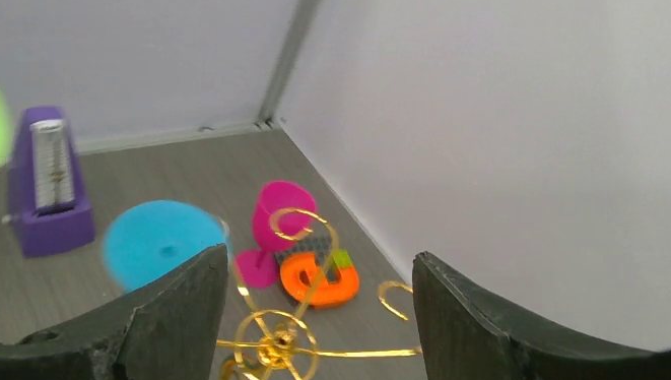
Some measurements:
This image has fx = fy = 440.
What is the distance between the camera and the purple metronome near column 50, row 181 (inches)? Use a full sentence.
The purple metronome near column 50, row 181 appears at a camera distance of 21.1 inches.
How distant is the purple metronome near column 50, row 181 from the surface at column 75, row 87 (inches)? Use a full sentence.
From the surface at column 75, row 87 to the purple metronome near column 50, row 181 it is 10.2 inches.
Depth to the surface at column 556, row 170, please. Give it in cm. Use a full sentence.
The estimated depth of the surface at column 556, row 170 from the camera is 63.9 centimeters.
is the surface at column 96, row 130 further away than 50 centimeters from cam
yes
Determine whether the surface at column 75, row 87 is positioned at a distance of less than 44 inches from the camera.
yes
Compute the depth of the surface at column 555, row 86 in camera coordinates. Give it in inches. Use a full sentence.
The surface at column 555, row 86 lies at roughly 24.4 inches from the camera.
